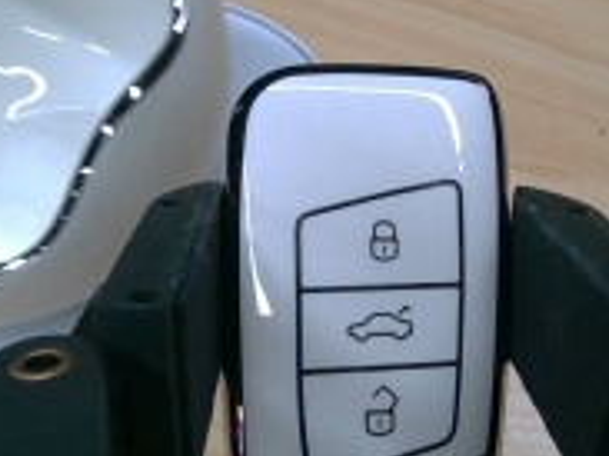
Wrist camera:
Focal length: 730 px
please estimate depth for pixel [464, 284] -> 9.9 cm
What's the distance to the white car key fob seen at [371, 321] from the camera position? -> 9.8 cm
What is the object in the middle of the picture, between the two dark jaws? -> It is a car key fob.
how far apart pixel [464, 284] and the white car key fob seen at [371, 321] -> 1.4 cm
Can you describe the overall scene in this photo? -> A dark two-fingered gripper holds a glossy white car key fob with three buttons marked by black icons. To the left is a shiny white vessel with a wavy, dark-edged rim, with something pale and rounded behind it. Everything is set against a light wood-grain surface.
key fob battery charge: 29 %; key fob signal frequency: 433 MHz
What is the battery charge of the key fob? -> The key fob's battery charge is 29 %.
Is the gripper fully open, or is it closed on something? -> Closed on an object
